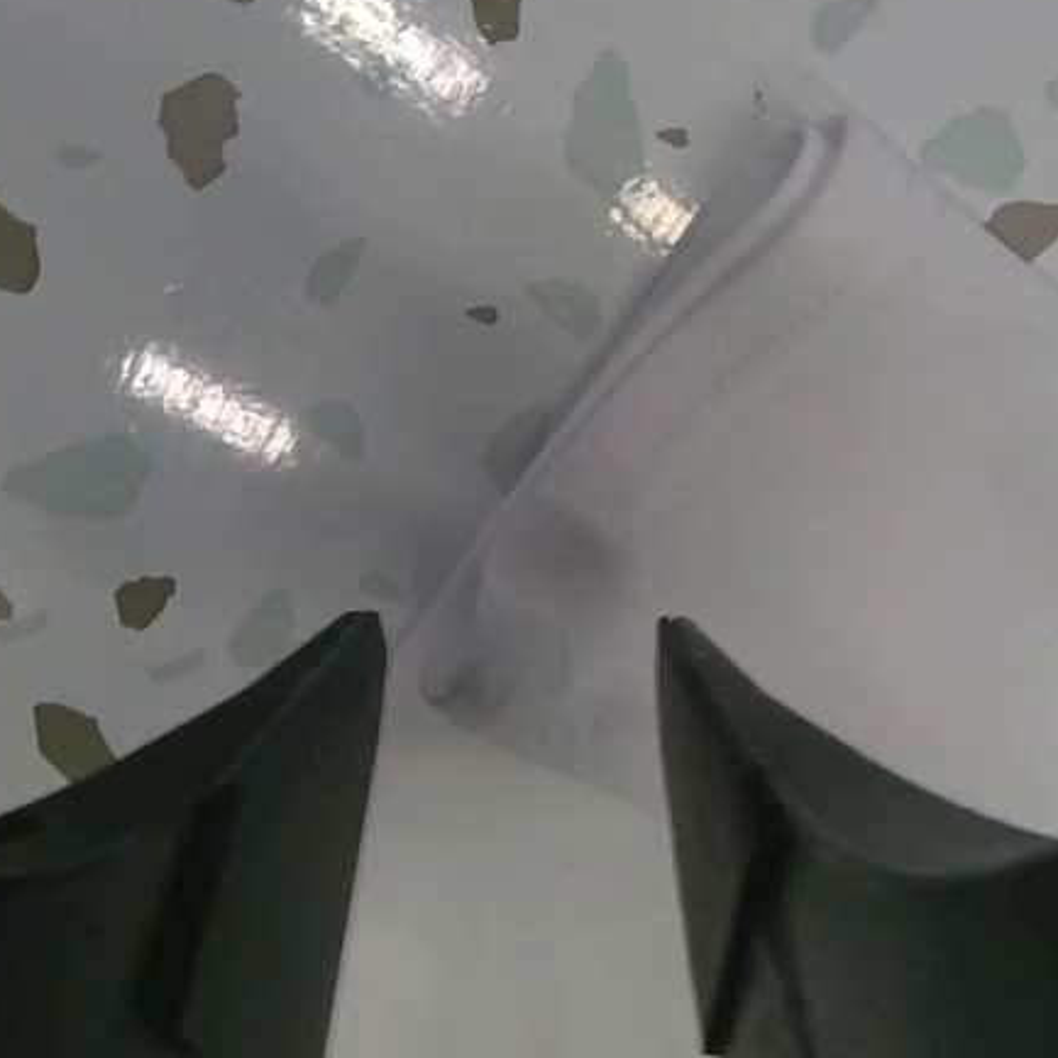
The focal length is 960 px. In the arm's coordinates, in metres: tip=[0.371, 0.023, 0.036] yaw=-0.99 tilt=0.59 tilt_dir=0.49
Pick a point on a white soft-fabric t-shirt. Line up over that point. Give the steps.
White soft-fabric t-shirt: pixel (922, 497)
Where the gripper would land: (515, 580)
Gap right in the image ≈ 0.075 m
Gap up in the image ≈ 0.014 m
Image right, in the arm's axes = (cos(yaw), sin(yaw)) = (cos(-0.99), sin(-0.99)) = (0.549, -0.836)
Image up, in the arm's axes = (-sin(yaw), cos(yaw)) = (0.836, 0.549)
Move = gap right × image right + gap up × image up = 0.075 × (0.549, -0.836) + 0.014 × (0.836, 0.549) = (0.053, -0.055) m
Goal = tip + move = (0.371, 0.023) + (0.053, -0.055) = (0.424, -0.032) m
Distance to move = √(0.053² + (-0.055)²) = 0.076 m
Lined up before moving (within 0.02 m)? 0.076 ≥ 0.02, so no
